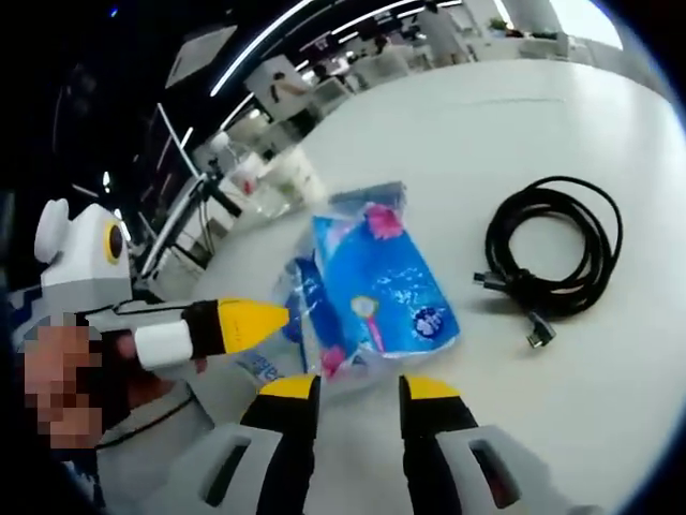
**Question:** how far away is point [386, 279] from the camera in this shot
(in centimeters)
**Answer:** 15.4

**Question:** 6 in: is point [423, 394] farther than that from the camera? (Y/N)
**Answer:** N

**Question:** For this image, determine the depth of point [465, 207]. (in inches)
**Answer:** 6.9

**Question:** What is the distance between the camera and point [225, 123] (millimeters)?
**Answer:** 3205

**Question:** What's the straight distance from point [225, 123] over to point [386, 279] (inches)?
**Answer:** 189.1

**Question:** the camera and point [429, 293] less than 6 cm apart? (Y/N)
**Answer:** N

